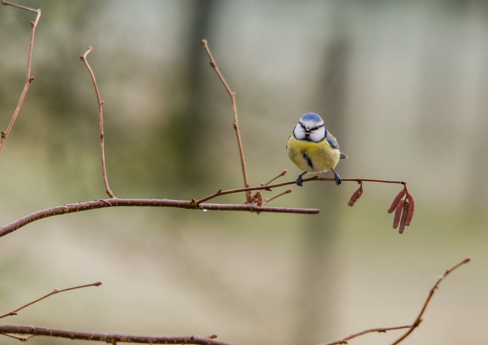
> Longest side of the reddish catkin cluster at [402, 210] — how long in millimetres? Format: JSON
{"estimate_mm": 35}
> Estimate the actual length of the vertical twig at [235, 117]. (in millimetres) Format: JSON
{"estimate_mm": 149}
